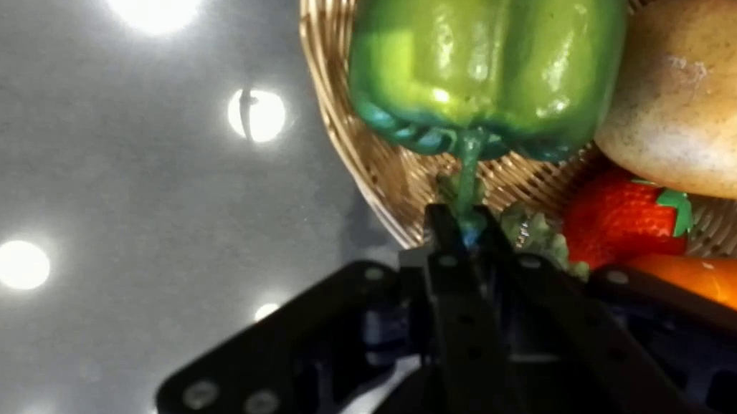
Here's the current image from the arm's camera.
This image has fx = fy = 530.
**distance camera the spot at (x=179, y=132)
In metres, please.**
0.231

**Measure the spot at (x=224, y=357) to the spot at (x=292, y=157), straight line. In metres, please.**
0.153

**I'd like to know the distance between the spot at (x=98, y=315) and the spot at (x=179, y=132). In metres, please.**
0.106

